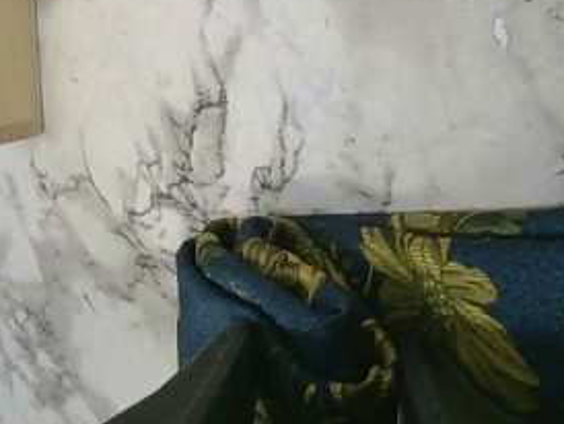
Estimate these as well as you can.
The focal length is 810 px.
Operator: need distance the spot at pixel 289,350 to the spot at pixel 466,340
(in inches) Answer in a sentence.
Robot: The actual distance between the spot at pixel 289,350 and the spot at pixel 466,340 is close to 1.2in.
Operator: Could you estimate how far the spot at pixel 289,350 is from the camera (inches)? Answer in a sentence.
Robot: Looking through the camera, the spot at pixel 289,350 is about 5.4in away.
Operator: Find the distance between the spot at pixel 330,163 and the camera. (in inches) Answer in a sentence.
Robot: The image puts the spot at pixel 330,163 at a depth of 6.4in.
Operator: What distance separates the spot at pixel 499,153 from the camera (inches)? Answer in a sentence.
Robot: From the viewpoint of this photo, the spot at pixel 499,153 is 4.9in away.
Operator: What distance is the spot at pixel 198,328 from the camera at (inches)? Answer in a sentence.
Robot: Along the camera's viewing axis, the spot at pixel 198,328 is 6.1in out.
Operator: If I'm looking through this camera, how far away is the spot at pixel 466,340 (inches)? Answer in a sentence.
Robot: The spot at pixel 466,340 lies at roughly 4.9in from the camera.
